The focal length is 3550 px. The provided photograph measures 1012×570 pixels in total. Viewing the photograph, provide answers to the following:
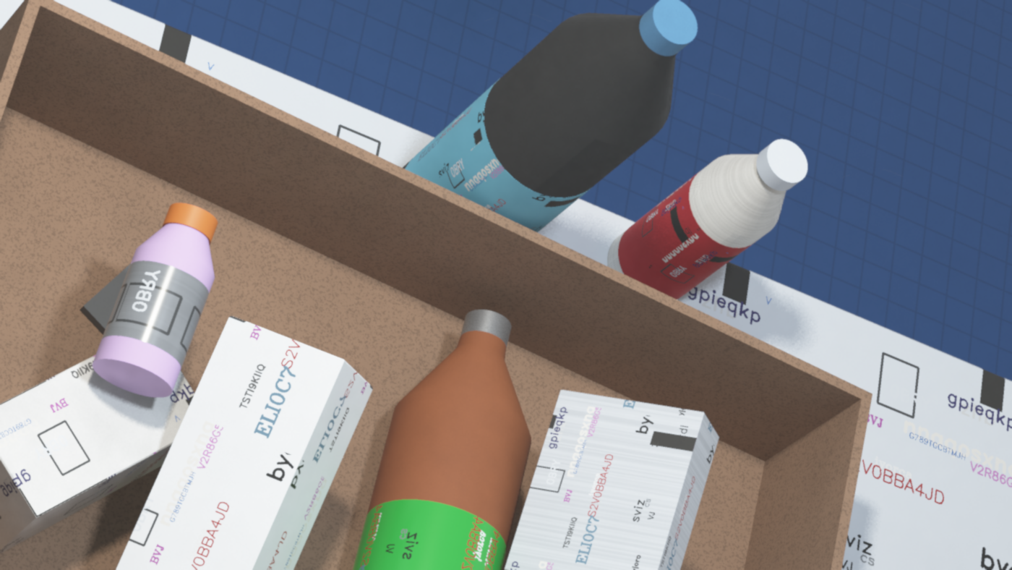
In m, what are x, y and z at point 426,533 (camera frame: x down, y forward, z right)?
(0.148, 2.121, -0.048)

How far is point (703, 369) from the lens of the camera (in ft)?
7.500

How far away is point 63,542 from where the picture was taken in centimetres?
209.6

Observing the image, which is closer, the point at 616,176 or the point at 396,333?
the point at 396,333

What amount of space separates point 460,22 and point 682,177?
11.09 inches

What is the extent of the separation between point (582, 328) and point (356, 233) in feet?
0.527

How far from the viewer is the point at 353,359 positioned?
7.363ft

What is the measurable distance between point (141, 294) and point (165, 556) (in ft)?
0.495

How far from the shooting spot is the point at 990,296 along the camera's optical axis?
148.96 inches

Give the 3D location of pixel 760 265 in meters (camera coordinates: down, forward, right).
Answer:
(-0.020, 3.647, 0.261)

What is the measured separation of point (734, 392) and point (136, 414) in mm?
433

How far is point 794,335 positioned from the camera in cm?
242.8

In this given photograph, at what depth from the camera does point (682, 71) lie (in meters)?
3.699

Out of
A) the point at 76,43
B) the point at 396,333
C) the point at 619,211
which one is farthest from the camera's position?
the point at 619,211

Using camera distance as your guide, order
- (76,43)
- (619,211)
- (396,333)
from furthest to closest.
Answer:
(619,211) > (396,333) > (76,43)

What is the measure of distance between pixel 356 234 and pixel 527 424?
171 millimetres

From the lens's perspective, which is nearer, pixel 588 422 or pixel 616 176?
pixel 588 422

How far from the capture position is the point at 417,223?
7.251ft

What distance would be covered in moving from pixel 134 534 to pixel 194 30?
1446 mm

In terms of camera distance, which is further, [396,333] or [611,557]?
[396,333]

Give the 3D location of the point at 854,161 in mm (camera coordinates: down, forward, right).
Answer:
(-131, 3765, 369)

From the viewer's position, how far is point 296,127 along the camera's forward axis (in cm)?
214.7

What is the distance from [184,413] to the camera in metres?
2.082
